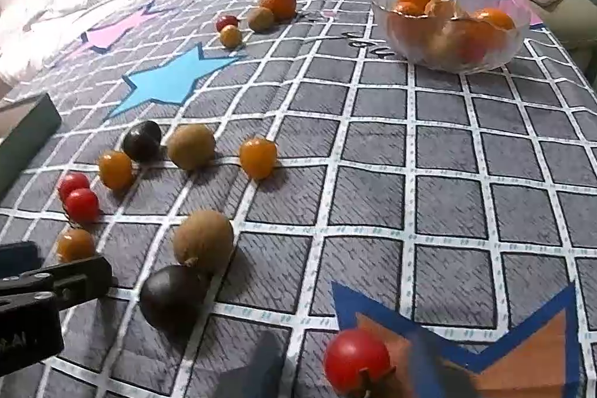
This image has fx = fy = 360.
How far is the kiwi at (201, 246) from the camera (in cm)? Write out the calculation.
Real size ≈ 2.4 cm
Opposite edges: (194, 267), (214, 210)
Size in pixels = √((214 - 194)² + (267 - 210)²) = 60 px
Distance = focal length · real size / size in pixels = 360 · 2.4 / 60 = 14.4 cm
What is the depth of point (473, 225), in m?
0.158
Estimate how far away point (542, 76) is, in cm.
24.2
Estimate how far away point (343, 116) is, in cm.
20.9
